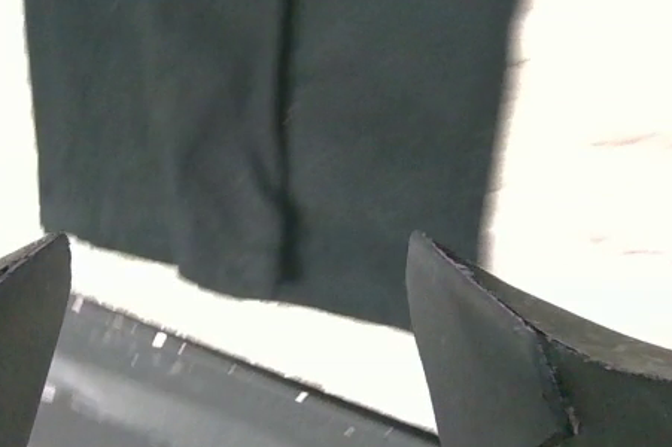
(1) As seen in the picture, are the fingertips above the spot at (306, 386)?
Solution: yes
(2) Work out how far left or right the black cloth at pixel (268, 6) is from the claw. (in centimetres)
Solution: 1 right
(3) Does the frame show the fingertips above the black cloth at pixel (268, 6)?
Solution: no
